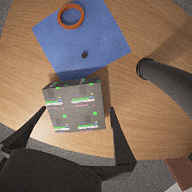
How should I move, left or right, to get my gripper in line with the roll of tape seen at column 66, row 8?
(1) right
(2) left
(2)
If the jaws kept going straight ahead, would they pass within 0.02 m of the cap seen at column 84, row 55?
(1) No
(2) Yes
(1)
What's the distance between the gripper's fingertips and the box seen at column 75, row 105?
(1) 0.237 m
(2) 1.028 m
(3) 2.143 m
(4) 0.493 m
(1)
Distance the end effector must still advance to come level with the roll of tape seen at column 66, row 8?
(1) 1.089 m
(2) 0.711 m
(3) 0.303 m
(4) 0.464 m
(3)
Going by the picture from the wrist, should the gripper shift up or shift down to point at the roll of tape seen at column 66, row 8?
(1) up
(2) down
(1)
